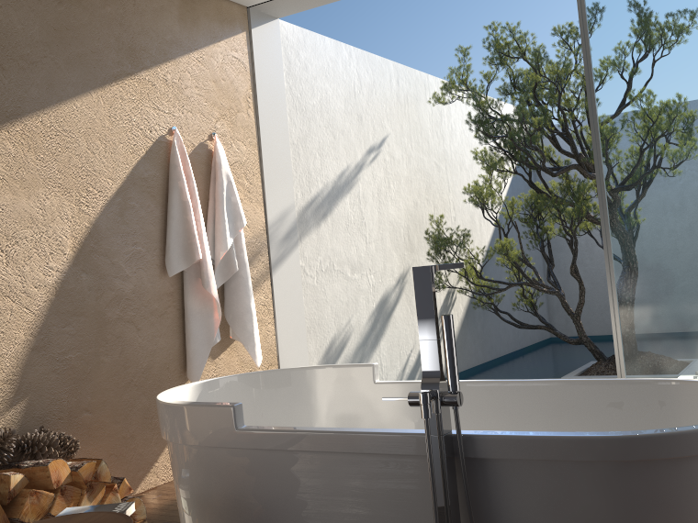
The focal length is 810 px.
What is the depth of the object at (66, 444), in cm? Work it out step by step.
Edges: (65, 433), (66, 460)
True size ~ 12.7 cm
Size in the image = sqrt((66 - 65)**2 + (460 - 433)**2) = 27 px
Distance = focal length * true size / size in the image = 810 * 12.7 / 27 = 381.0 cm
